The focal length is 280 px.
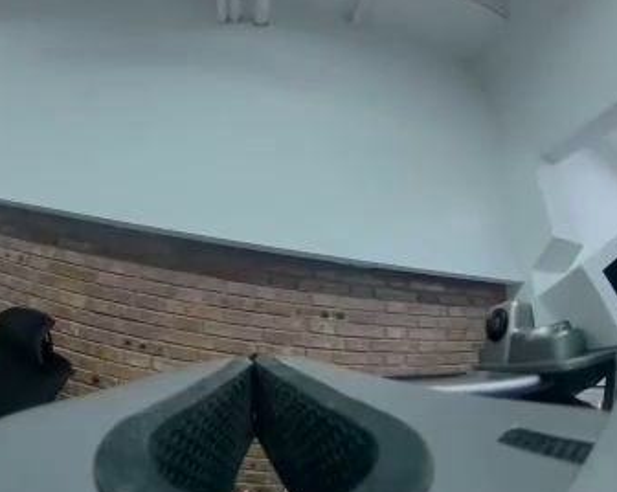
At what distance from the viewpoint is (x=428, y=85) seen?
1.592 metres

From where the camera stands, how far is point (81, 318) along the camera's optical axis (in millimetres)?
882

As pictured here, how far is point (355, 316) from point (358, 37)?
167.8 cm

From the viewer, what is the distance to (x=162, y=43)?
1133 millimetres

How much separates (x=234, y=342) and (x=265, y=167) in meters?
0.730

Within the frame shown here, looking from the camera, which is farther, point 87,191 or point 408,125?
point 408,125

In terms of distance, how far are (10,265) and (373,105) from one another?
197.4 cm

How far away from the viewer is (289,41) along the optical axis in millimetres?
1370

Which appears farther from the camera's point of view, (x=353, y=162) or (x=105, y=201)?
(x=353, y=162)

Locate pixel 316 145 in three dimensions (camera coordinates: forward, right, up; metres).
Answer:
(1.226, 0.047, 0.454)

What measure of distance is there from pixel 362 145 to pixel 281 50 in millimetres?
721

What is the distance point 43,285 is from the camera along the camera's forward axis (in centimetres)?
84.7

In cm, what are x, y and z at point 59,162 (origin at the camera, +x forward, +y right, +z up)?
(85.6, -105.0, 34.8)

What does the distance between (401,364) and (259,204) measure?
95.3cm

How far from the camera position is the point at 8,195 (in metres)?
0.752

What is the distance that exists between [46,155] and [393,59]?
202.7cm

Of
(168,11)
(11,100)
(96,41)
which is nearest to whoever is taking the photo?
(11,100)

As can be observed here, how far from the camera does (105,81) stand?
99.2cm

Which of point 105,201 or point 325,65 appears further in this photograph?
point 325,65

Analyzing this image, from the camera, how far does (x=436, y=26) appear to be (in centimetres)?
159.1

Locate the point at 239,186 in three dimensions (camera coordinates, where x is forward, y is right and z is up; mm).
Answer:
(1075, -273, 241)

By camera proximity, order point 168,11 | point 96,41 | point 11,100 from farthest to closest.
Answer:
1. point 168,11
2. point 96,41
3. point 11,100

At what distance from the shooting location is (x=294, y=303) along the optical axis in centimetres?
116.9
